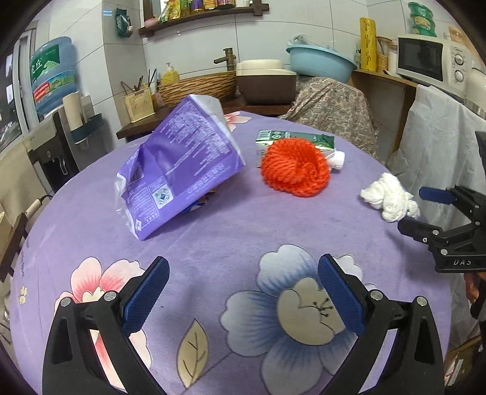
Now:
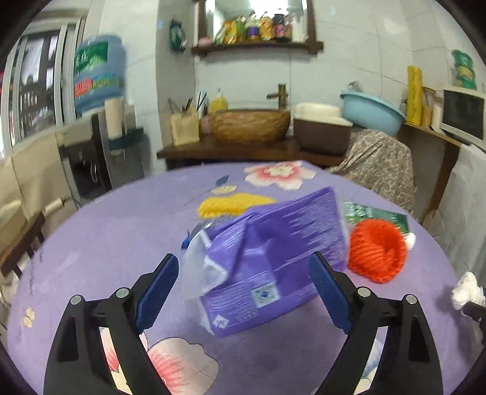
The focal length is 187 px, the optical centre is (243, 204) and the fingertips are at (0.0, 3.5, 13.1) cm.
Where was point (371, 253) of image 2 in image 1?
[282, 165]
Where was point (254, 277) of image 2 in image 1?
[153, 183]
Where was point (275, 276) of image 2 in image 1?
[167, 179]
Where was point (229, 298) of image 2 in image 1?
[138, 203]
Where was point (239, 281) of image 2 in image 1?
[142, 188]
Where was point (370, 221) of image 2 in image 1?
[284, 140]
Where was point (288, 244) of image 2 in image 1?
[172, 152]
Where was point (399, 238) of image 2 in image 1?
[315, 151]
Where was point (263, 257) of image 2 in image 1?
[157, 167]
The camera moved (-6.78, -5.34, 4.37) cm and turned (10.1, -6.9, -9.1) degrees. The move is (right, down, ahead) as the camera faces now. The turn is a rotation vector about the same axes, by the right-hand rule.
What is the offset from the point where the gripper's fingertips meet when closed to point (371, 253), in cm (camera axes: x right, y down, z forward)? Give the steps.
Same point in image 1: (282, 165)
Lens distortion: too large to triangulate
Estimated depth ≈ 17.0 cm
Right of the camera ≈ 14.4 cm
Down from the camera ≈ 5.6 cm
From the fingertips = (right, down, depth) - fingertips = (14.4, 5.6, 17.0) - (0.0, 3.5, 13.1) = (14.4, 2.1, 3.9) cm
Is that point where the fingertips would close? no
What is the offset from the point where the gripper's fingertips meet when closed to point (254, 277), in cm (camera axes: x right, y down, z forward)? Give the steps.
Same point in image 1: (153, 183)
Lens distortion: too large to triangulate
Estimated depth ≈ 14.6 cm
Right of the camera ≈ 0.9 cm
Down from the camera ≈ 6.1 cm
From the fingertips = (right, down, depth) - fingertips = (0.9, 6.1, 14.6) - (0.0, 3.5, 13.1) = (0.9, 2.6, 1.5) cm
Is that point where the fingertips would close? no
